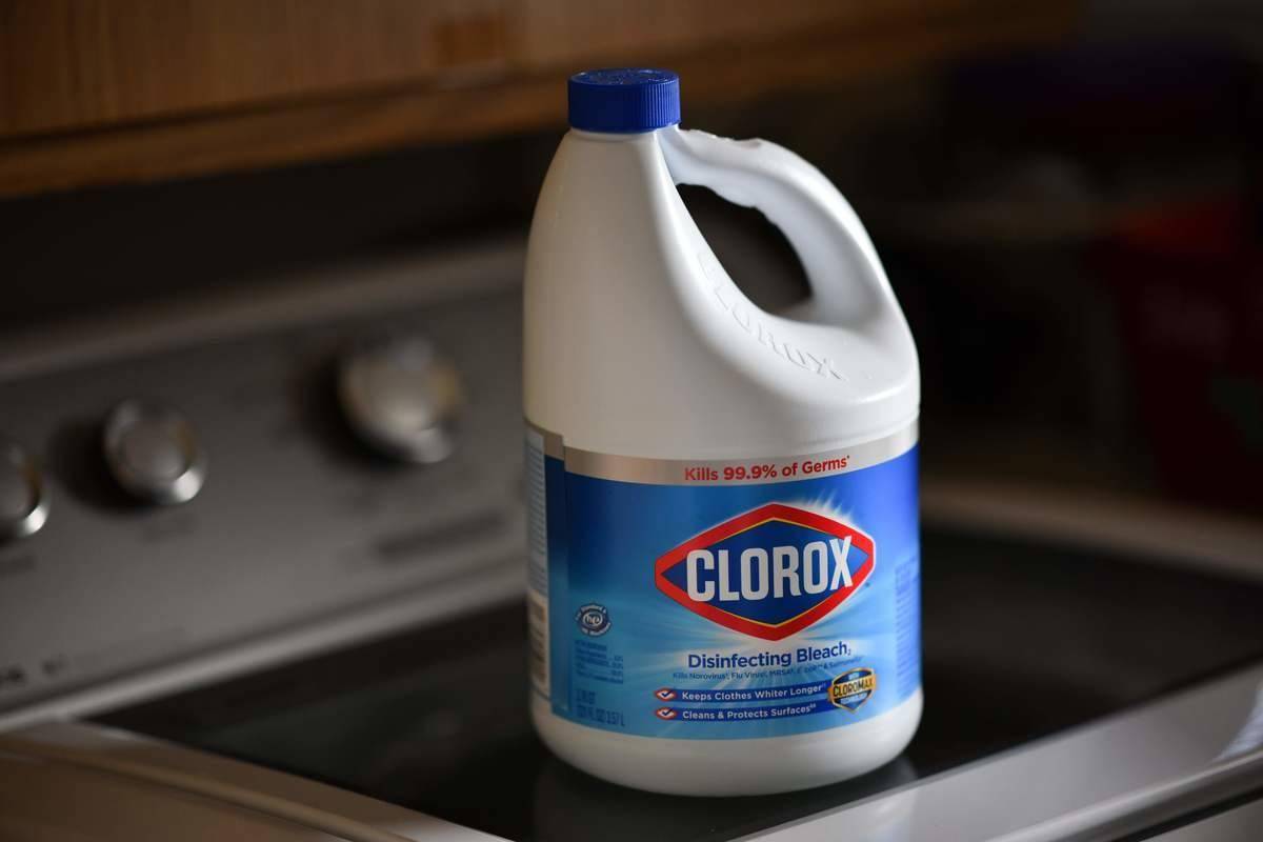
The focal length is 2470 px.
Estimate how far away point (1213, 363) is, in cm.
137.2
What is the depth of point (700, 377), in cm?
97.3
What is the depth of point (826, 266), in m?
1.05
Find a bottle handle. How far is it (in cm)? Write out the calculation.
Location: (794, 215)
Edges: (672, 126), (897, 311)
Size in the image = √((897 − 672)² + (311 − 126)²) = 291 px
Physical size ≈ 12.1 cm
Distance from the camera = focal length × physical size / size in the image = 2470 × 12.1 / 291 = 102.7 cm
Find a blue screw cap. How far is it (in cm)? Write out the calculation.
Location: (624, 100)
Edges: (569, 101), (678, 97)
Size in the image = √((678 − 569)² + (101 − 97)²) = 109 px
Physical size ≈ 4.3 cm
Distance from the camera = focal length × physical size / size in the image = 2470 × 4.3 / 109 = 97.4 cm
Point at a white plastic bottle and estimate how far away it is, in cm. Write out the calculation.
Location: (712, 468)
Edges: (661, 75), (757, 792)
Size in the image = √((757 − 661)² + (792 − 75)²) = 723 px
Physical size ≈ 29.4 cm
Distance from the camera = focal length × physical size / size in the image = 2470 × 29.4 / 723 = 100.4 cm
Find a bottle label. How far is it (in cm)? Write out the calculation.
Location: (724, 588)
Edges: (530, 588), (917, 588)
Size in the image = 917 − 530 = 387 px
Physical size ≈ 15.8 cm
Distance from the camera = focal length × physical size / size in the image = 2470 × 15.8 / 387 = 100.8 cm
